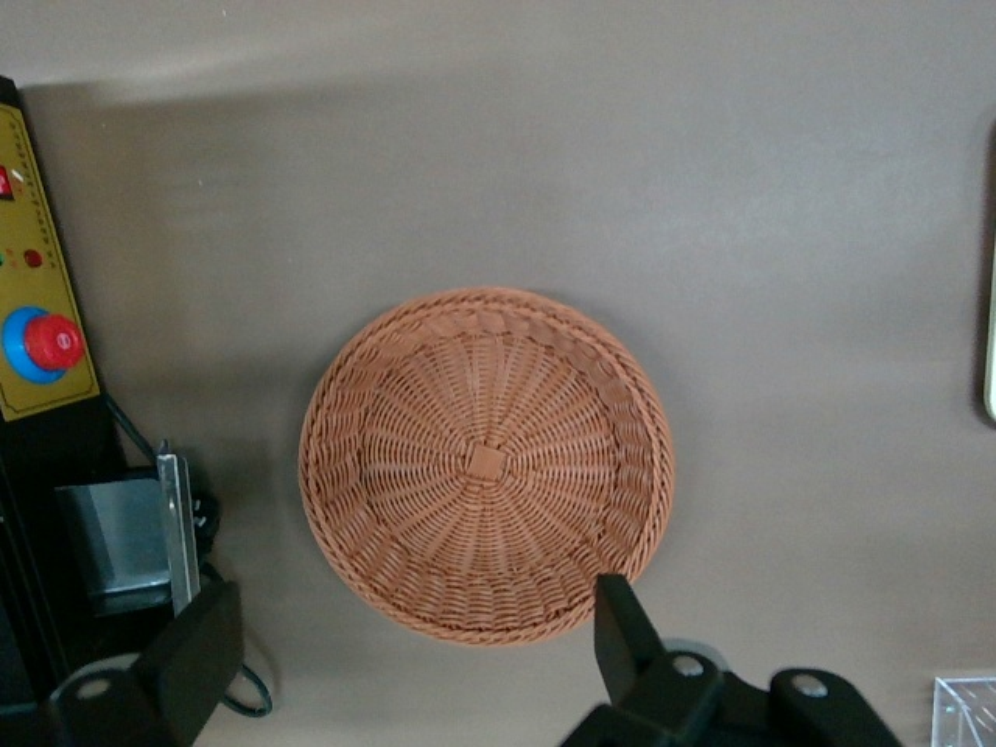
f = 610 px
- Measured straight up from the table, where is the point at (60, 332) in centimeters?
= 5.1
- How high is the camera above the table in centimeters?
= 50.2
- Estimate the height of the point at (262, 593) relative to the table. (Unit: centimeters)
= 0.0
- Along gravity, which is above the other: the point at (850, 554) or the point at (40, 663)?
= point at (40, 663)
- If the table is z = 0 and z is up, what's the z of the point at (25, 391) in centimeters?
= 8.5
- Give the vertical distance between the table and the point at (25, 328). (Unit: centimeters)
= 7.3
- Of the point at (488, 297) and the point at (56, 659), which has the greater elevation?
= point at (56, 659)
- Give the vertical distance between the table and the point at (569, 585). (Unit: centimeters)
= 3.4
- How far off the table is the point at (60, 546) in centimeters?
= 9.1
